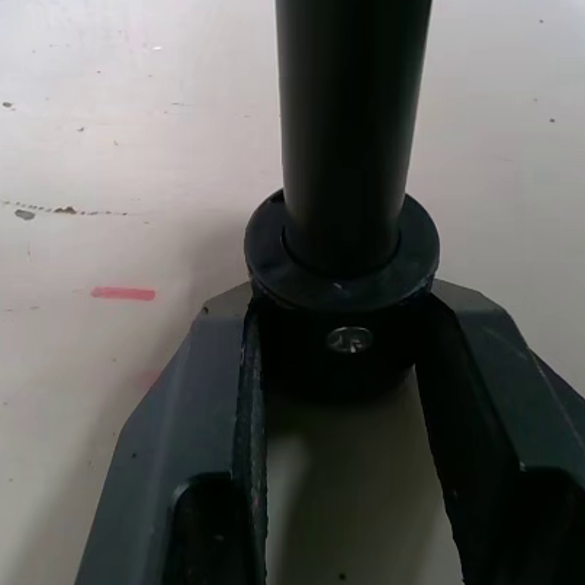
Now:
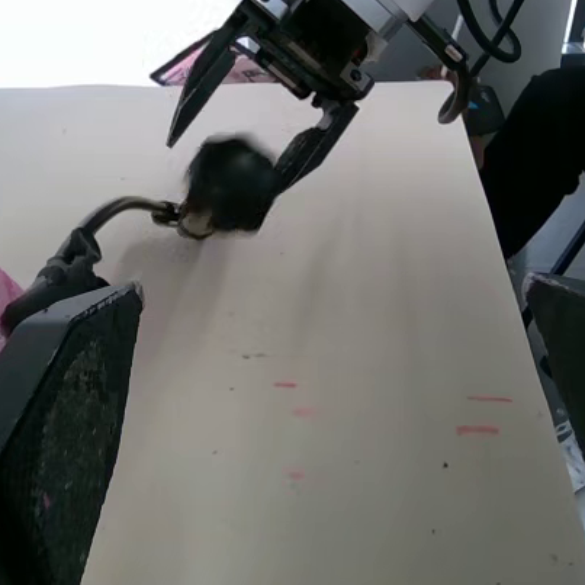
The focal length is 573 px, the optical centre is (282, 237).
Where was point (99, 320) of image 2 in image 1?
on the gripper
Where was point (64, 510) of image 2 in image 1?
on the gripper
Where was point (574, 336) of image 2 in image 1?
on the gripper
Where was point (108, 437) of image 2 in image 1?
on the gripper
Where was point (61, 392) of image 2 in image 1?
on the gripper
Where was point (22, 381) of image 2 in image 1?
on the gripper
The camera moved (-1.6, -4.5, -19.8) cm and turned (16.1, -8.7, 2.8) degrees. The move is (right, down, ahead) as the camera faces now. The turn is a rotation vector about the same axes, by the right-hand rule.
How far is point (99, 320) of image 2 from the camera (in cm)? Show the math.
Match in image 1: it moves with the camera, so can't triangulate
Estimated depth ≈ 8.2 cm
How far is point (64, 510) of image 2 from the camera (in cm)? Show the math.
Match in image 1: it moves with the camera, so can't triangulate
Estimated depth ≈ 6.7 cm
